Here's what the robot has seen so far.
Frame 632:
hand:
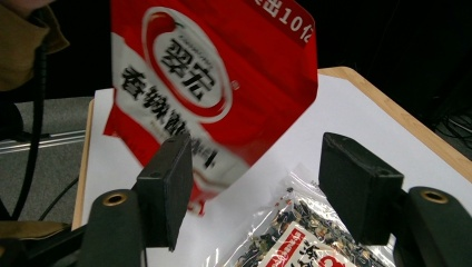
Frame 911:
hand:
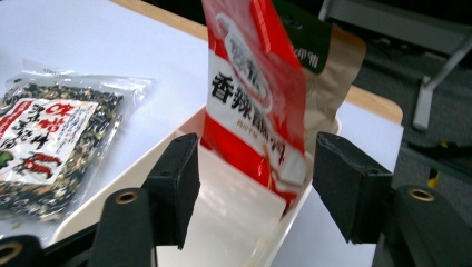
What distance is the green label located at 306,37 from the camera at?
about 19.0 cm
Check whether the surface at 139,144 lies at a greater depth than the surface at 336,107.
yep
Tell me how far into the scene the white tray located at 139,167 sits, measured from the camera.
about 22.8 cm
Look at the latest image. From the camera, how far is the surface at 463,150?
about 106.9 cm
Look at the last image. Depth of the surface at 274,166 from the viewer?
about 20.3 cm
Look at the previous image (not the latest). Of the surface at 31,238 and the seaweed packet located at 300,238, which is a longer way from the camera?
the surface at 31,238
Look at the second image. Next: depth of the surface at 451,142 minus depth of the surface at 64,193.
about 106.2 cm
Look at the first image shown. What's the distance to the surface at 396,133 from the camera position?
about 41.1 cm
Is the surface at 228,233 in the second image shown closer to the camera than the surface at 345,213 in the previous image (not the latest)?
nope
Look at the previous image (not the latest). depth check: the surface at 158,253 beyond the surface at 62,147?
nope
